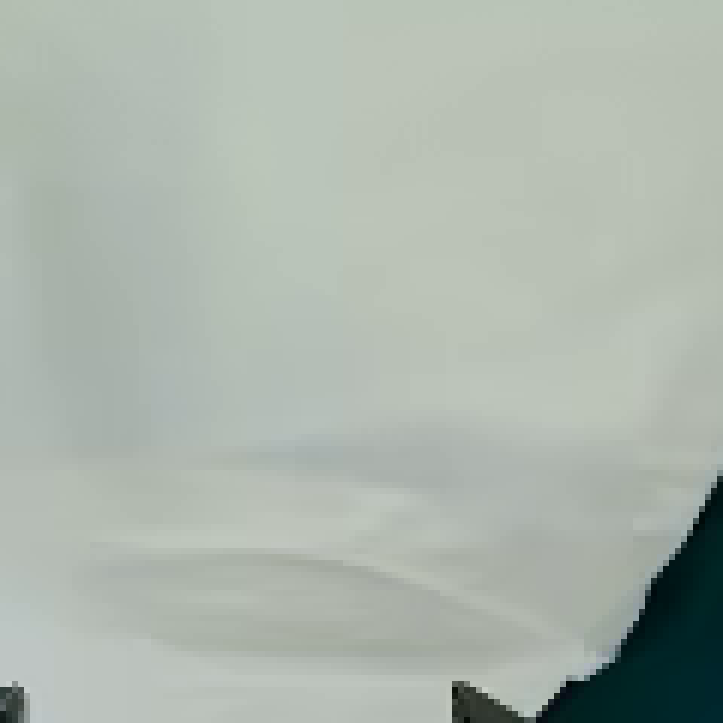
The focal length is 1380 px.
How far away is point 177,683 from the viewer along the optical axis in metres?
0.334

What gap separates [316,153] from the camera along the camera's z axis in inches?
12.07

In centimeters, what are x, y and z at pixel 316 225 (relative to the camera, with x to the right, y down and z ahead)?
(-1.0, -3.0, 30.9)

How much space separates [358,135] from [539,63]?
0.127 ft

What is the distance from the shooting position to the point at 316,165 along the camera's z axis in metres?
0.307

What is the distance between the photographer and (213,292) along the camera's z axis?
1.036 ft

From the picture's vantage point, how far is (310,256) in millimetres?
310

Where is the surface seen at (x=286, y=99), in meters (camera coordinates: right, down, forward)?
(-0.017, -0.056, 0.306)

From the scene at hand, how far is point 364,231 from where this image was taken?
1.010 feet

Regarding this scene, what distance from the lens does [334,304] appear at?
31.0cm

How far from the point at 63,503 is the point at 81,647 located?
3.8 cm

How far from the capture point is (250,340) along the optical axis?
315 mm

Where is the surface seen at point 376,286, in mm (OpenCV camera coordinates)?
(3, -16, 309)

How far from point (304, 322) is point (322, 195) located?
0.028m

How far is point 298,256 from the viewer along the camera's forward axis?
0.311 metres
